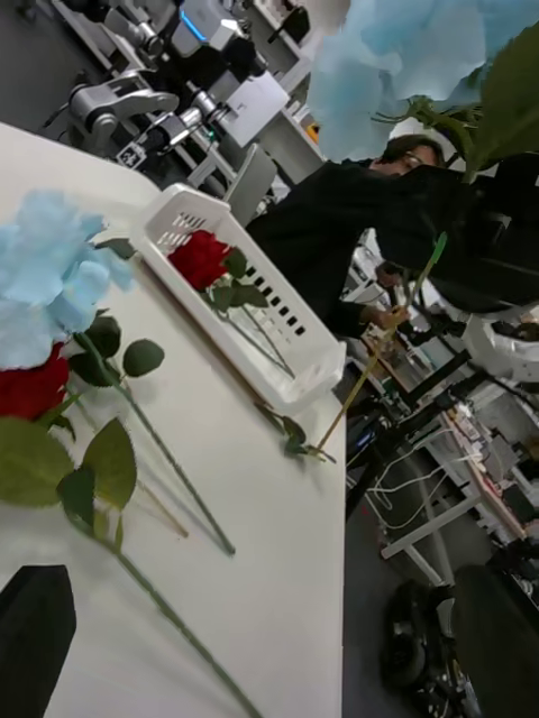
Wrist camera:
### What depth does the camera see the spot at (x=183, y=86) at in inches? Digits only.
78.5

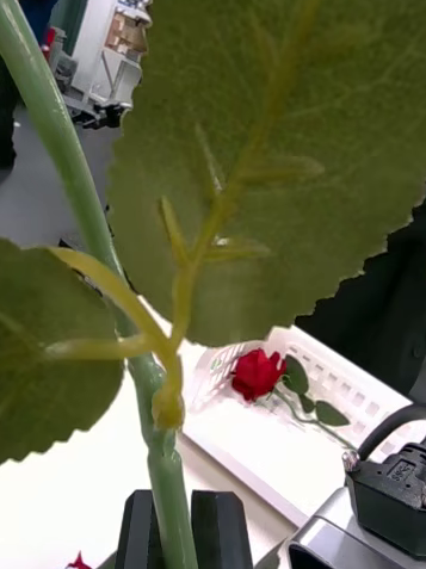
### What depth does the camera see the spot at (x=111, y=84) at in inches? Digits only.
238.0

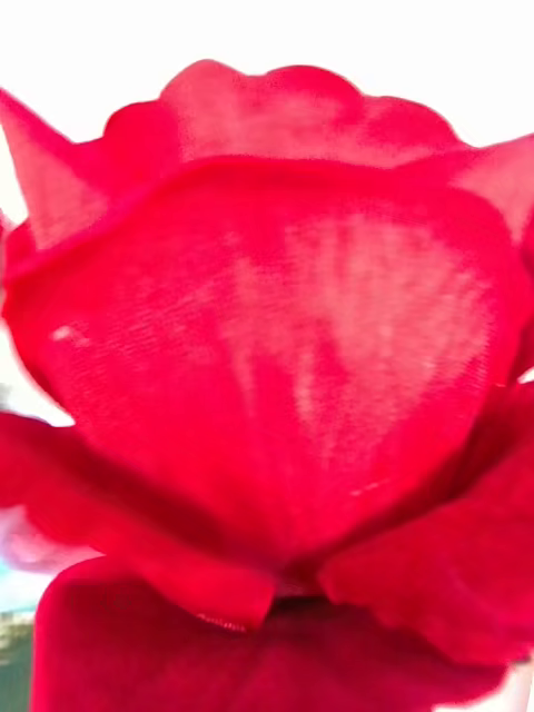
### What depth does the camera see the spot at (x=382, y=68) at in inches? Digits only.
6.4

